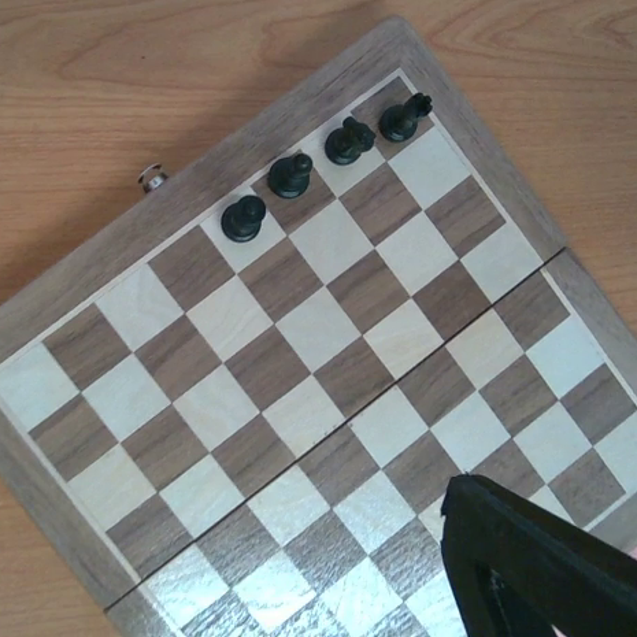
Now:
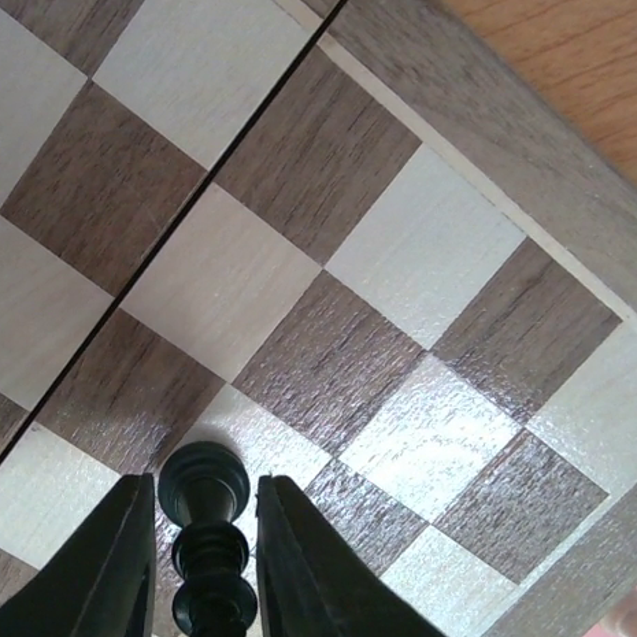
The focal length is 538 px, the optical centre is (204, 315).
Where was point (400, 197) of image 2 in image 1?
[558, 333]
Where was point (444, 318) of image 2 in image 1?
[567, 387]
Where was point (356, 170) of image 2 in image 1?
[544, 318]
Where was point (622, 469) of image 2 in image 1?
[633, 481]
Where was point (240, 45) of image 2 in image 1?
[513, 263]
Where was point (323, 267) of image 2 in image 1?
[525, 352]
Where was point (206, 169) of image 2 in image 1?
[491, 302]
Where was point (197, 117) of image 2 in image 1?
[492, 283]
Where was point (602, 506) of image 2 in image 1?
[623, 498]
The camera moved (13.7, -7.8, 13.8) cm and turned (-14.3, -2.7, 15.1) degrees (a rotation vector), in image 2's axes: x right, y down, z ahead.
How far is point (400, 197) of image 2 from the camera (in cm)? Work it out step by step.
In image 1: (558, 333)
Lens distortion: small
With the camera's turn undone = (558, 333) rotated by (14.3, 2.7, -15.1) degrees = (586, 91)
Shift in x = 586 - 400 = 186 px
Pixels from centre = 586 - 204 = 382 px
Depth = (focal length * move right - pixels from centre * move ahead) / shift = (538 * 13.7 - 382 * 13.8) / 186 = (7370.6 - 5271.6) / 186 = 2099 / 186 = 11.3 cm
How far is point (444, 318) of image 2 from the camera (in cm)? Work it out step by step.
In image 1: (567, 387)
Lens distortion: small
With the camera's turn undone = (567, 387) rotated by (14.3, 2.7, -15.1) degrees = (602, 147)
Shift in y = 147 - 318 = -171 px
Pixels from centre = 147 - 315 = -168 px
Depth = (focal length * move down - pixels from centre * move ahead) / shift = (538 * (-7.8) - (-168) * 13.8) / (-171) = (-4196.4 - (-2318.4)) / (-171) = -1878 / (-171) = 11.0 cm
